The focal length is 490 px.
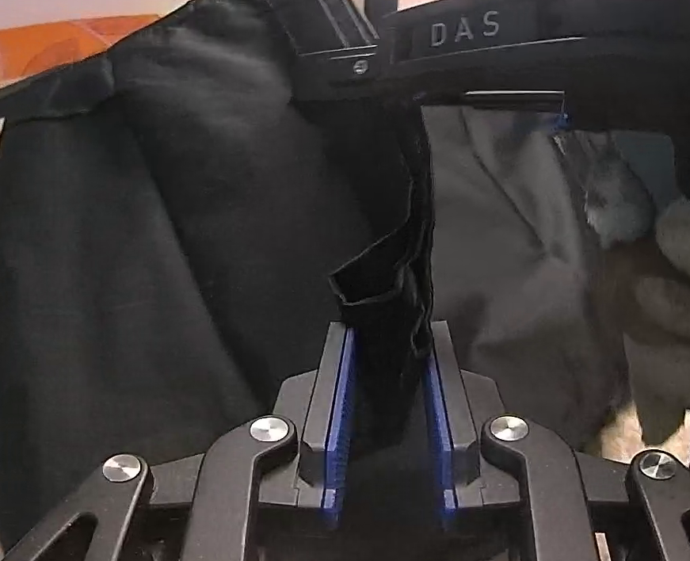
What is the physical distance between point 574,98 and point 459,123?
0.24m

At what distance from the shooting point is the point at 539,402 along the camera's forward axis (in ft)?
0.68

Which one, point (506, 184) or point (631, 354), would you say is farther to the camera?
point (506, 184)

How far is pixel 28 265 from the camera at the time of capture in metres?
0.18

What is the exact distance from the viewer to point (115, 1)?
1.035 ft

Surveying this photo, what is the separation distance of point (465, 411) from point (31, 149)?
0.23m

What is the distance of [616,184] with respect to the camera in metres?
0.11

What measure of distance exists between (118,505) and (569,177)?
0.34 metres

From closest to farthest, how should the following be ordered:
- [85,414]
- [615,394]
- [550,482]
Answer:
[550,482]
[85,414]
[615,394]

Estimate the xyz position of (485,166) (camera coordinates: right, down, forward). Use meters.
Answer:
(0.091, -0.073, 0.304)

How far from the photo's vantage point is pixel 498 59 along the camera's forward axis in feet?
0.29

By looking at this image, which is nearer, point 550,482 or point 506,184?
point 550,482

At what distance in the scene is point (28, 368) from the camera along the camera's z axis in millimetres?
165

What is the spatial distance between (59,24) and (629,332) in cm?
42.4

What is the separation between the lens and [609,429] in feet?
0.67

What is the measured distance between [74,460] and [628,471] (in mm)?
172

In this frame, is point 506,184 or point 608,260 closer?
point 608,260

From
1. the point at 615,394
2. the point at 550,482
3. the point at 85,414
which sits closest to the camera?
the point at 550,482

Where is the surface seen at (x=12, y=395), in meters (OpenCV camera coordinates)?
(-0.133, 0.051, 0.159)

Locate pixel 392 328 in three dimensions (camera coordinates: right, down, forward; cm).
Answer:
(1.2, 1.2, 12.2)

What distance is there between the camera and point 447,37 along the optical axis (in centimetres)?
9.5

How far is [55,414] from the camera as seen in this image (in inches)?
6.27
